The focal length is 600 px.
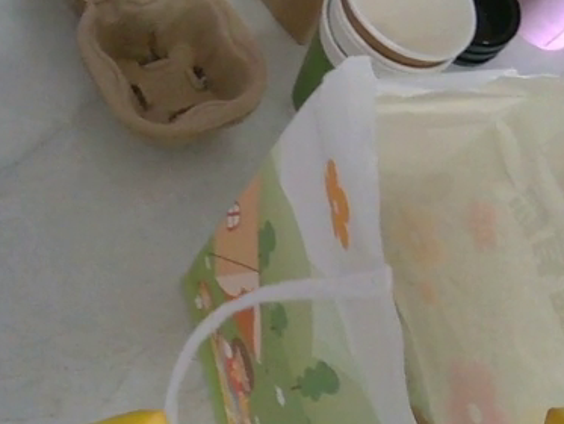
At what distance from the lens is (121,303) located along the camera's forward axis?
37.7 centimetres

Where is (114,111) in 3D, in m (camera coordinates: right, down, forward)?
(-0.098, -0.059, 0.365)

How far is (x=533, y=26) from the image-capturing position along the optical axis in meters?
0.566

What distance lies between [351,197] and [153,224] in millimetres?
259

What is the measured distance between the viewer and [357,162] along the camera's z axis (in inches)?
6.29

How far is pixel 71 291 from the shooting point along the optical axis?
37.1cm

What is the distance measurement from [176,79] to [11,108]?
0.346 feet

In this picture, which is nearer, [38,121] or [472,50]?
[38,121]

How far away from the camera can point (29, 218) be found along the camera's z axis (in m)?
0.379

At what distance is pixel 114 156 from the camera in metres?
0.409

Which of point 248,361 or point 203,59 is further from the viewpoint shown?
point 203,59

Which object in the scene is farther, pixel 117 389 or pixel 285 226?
pixel 117 389

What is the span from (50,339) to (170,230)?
0.316 feet

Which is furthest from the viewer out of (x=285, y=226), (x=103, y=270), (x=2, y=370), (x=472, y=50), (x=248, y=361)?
(x=472, y=50)

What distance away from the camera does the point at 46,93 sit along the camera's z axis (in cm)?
41.1

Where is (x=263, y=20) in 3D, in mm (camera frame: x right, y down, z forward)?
(-13, -155, 485)

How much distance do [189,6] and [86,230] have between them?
0.162 m

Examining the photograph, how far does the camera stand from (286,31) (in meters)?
0.490

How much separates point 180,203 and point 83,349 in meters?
0.110

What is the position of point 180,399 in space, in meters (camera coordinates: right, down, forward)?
(-0.060, 0.113, 0.367)

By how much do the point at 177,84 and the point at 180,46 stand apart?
2.8cm

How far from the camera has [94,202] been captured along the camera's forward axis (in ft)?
1.294

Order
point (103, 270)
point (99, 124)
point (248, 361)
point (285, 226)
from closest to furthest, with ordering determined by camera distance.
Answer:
1. point (285, 226)
2. point (248, 361)
3. point (103, 270)
4. point (99, 124)
